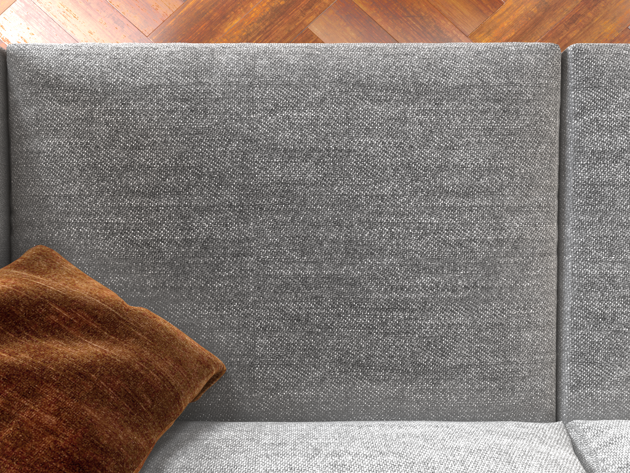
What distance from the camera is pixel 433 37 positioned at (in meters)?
1.53

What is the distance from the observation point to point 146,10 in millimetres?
1526

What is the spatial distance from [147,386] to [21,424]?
204 millimetres

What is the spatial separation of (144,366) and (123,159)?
1.44ft

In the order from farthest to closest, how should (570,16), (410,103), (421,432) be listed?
(570,16) → (410,103) → (421,432)

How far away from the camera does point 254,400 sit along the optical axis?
119 cm

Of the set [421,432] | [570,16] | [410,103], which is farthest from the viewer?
[570,16]

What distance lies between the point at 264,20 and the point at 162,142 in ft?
1.97

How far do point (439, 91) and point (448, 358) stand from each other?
57 cm

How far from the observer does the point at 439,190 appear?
1.15 metres

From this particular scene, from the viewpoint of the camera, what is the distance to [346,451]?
102 cm

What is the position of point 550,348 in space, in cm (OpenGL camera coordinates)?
(52, -22, -119)

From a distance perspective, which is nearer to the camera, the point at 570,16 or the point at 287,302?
the point at 287,302

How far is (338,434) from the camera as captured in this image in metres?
1.08

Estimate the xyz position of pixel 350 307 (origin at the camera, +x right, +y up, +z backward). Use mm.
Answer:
(77, -127, -1170)

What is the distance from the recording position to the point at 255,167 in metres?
1.15

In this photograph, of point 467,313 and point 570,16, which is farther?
point 570,16

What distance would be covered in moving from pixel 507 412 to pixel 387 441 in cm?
31

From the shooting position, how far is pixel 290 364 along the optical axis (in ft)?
3.87

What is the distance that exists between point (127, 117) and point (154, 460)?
69 centimetres

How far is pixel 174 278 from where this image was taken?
1.16 m

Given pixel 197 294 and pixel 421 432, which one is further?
pixel 197 294

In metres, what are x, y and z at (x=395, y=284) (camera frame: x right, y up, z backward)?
(0.17, -0.08, -1.16)
